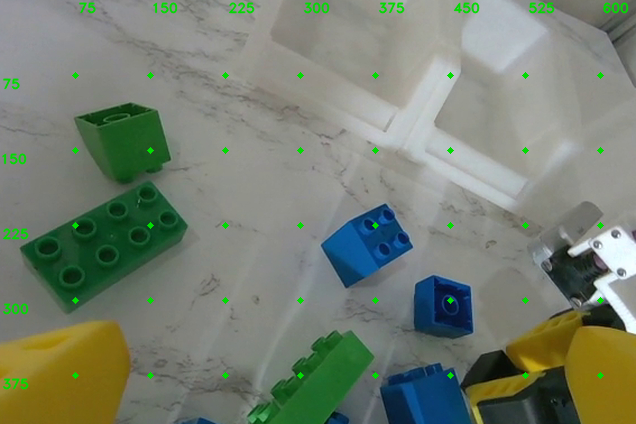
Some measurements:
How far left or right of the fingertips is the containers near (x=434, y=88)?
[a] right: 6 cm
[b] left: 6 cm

[a]

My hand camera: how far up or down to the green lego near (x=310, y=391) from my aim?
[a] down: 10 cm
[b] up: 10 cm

[a]

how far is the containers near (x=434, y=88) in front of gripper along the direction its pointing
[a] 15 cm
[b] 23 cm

[b]

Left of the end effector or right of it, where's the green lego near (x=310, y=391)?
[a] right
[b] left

[b]

